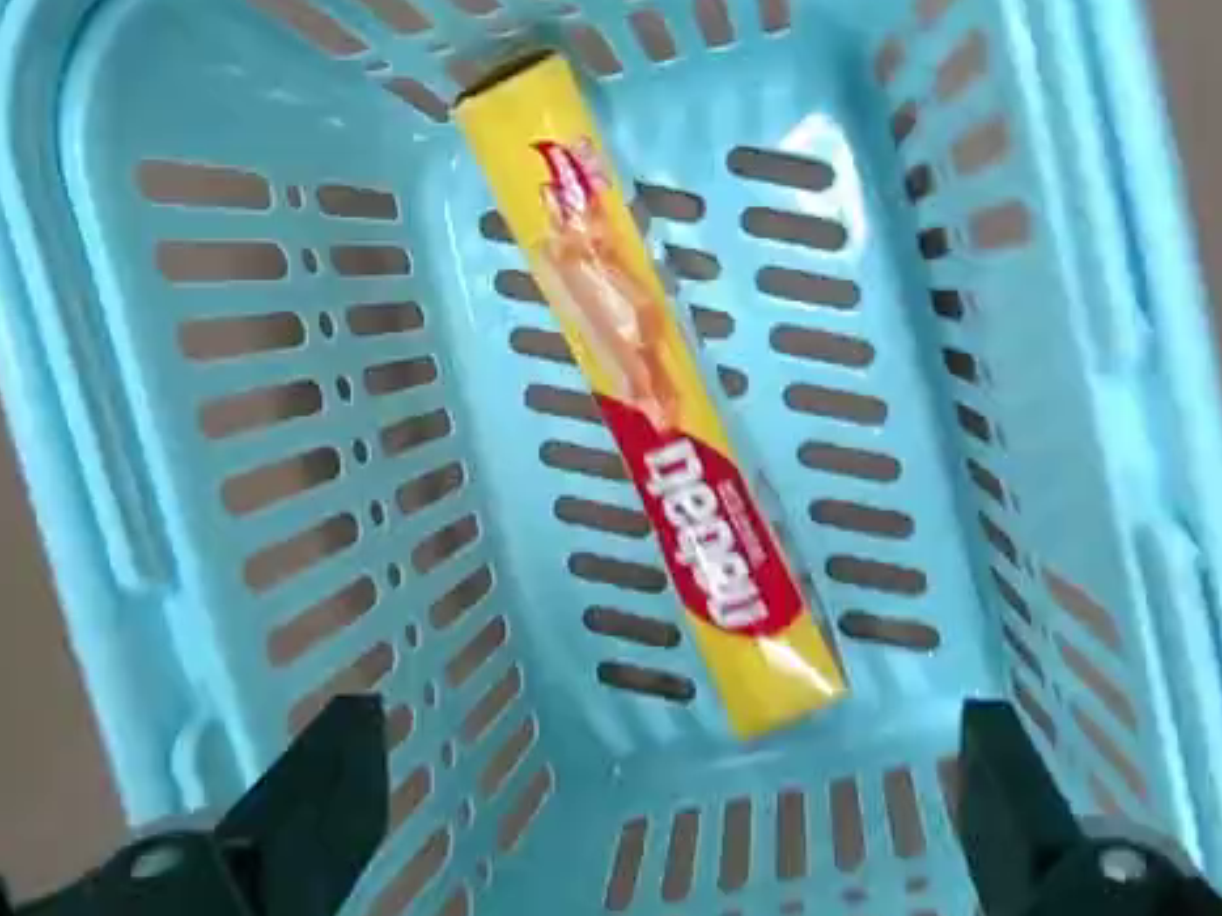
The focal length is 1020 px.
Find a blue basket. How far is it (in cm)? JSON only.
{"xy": [1160, 404], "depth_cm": 19.7}
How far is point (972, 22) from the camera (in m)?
0.222
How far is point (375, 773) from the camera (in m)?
0.139
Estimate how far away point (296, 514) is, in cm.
26.3
